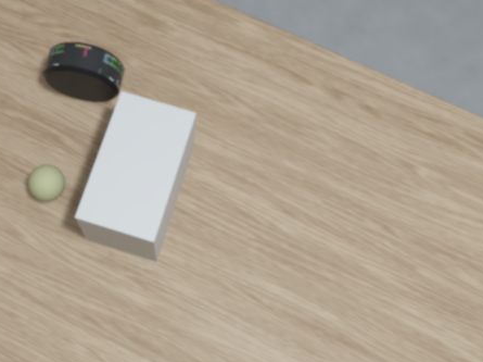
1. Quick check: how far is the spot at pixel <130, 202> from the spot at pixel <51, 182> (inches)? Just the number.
4.5
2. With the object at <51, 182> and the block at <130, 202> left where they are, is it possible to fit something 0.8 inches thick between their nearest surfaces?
Yes.
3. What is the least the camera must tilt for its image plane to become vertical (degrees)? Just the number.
73
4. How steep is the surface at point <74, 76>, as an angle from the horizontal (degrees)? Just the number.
89
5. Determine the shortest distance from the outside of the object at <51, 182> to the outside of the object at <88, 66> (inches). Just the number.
3.4
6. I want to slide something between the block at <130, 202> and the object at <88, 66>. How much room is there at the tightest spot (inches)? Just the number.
1.0
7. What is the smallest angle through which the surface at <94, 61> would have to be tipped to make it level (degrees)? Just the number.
23
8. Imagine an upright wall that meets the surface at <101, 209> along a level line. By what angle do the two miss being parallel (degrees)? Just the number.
90
